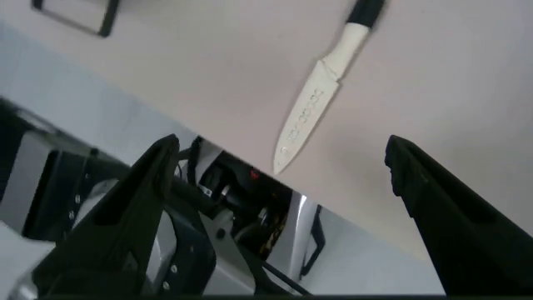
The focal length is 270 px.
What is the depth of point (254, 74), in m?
0.274
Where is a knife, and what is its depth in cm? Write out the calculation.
Position in the image: (321, 87)
Endpoints: (310, 75), (336, 90)
Span in the image = sqrt((336 - 310)^2 + (90 - 75)^2) = 30 px
Real span ≈ 2.7 cm
Depth = focal length * real span / span in the image = 270 * 2.7 / 30 = 24.3 cm
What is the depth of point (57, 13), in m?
0.332
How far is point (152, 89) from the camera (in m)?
0.312
